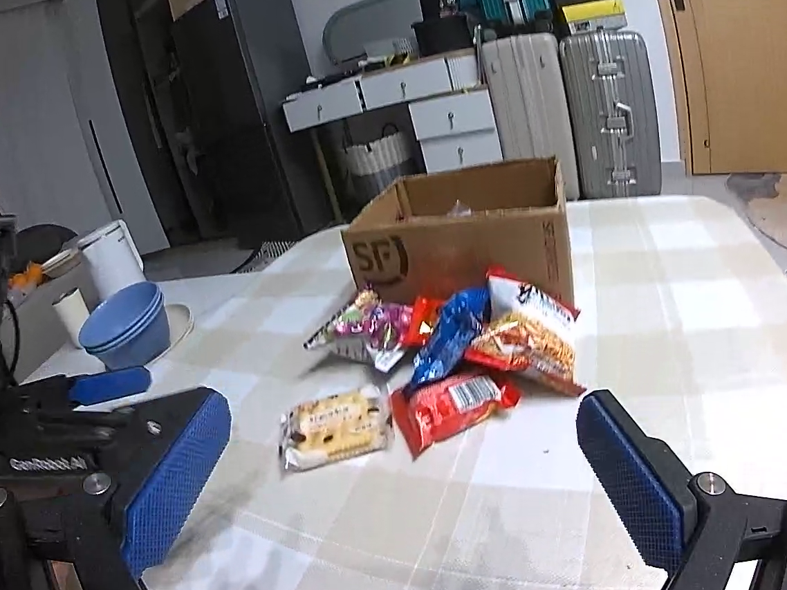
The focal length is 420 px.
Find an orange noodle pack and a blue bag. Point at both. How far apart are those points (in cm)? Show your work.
Orange noodle pack: at (530, 342), depth ≈ 26.9 cm
Blue bag: at (449, 337), depth ≈ 27.8 cm
Difference in the image plane ≈ 5.3 cm
Depth difference = 27.8 − 26.9 = 0.9 cm
Total distance = √(difference in the image plane² + depth difference²) = √(5.3² + 0.9²) = 5.4 cm
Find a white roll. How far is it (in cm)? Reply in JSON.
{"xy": [69, 316], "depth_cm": 73.9}
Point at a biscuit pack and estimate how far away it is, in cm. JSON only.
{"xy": [335, 430], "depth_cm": 28.2}
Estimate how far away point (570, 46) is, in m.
1.380
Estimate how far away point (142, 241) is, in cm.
283.2
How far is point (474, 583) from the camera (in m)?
0.170
